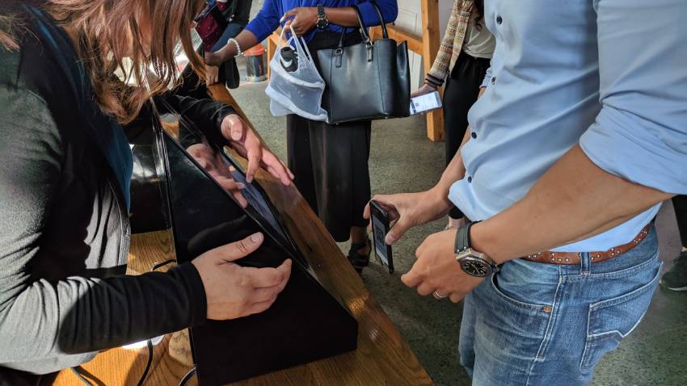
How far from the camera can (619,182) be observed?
1.54 ft

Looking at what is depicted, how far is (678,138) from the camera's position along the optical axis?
16.8 inches

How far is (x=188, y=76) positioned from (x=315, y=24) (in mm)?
473

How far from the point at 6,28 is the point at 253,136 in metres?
0.65

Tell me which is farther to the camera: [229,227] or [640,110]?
[229,227]

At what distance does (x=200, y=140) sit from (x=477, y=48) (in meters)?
1.56

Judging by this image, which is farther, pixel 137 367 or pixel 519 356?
pixel 137 367

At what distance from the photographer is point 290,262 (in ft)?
2.32

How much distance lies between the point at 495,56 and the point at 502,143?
0.14 m

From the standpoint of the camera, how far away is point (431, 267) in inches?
26.5

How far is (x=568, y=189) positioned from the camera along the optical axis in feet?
1.65

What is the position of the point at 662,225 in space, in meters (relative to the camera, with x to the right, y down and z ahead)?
(1.77, 0.18, 2.55)

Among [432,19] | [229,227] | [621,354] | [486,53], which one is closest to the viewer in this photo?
[229,227]

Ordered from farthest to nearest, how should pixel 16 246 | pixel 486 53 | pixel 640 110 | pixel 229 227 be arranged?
pixel 486 53
pixel 229 227
pixel 16 246
pixel 640 110

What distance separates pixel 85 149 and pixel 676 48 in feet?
2.41

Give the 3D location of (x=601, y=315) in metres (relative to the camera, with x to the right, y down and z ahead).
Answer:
(0.37, 0.17, 0.65)

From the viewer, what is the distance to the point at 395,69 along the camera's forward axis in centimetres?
162

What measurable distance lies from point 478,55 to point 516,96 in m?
1.63

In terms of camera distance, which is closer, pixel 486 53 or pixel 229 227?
pixel 229 227

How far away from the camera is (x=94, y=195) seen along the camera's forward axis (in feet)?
2.36

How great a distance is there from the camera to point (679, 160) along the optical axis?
44cm

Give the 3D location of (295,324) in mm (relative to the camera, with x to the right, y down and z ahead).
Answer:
(-79, 217, 760)

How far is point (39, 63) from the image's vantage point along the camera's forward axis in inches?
22.1
